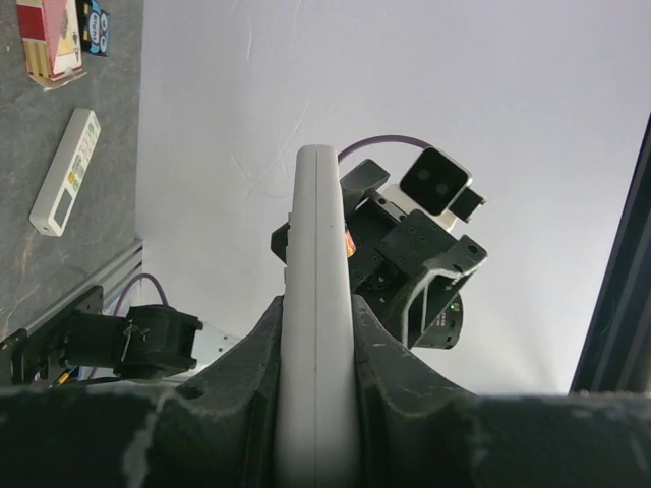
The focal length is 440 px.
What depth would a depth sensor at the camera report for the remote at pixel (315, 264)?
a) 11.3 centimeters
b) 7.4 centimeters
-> a) 11.3 centimeters
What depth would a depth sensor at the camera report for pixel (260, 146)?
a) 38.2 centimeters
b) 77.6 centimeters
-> b) 77.6 centimeters
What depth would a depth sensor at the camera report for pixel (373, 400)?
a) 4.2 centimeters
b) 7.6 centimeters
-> b) 7.6 centimeters
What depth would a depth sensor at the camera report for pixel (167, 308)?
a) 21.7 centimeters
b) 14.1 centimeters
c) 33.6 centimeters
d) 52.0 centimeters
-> d) 52.0 centimeters
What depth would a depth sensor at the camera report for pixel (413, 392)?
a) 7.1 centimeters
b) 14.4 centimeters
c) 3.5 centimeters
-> a) 7.1 centimeters
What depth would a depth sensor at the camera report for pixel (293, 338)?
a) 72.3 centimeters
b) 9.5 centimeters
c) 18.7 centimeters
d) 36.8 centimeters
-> b) 9.5 centimeters
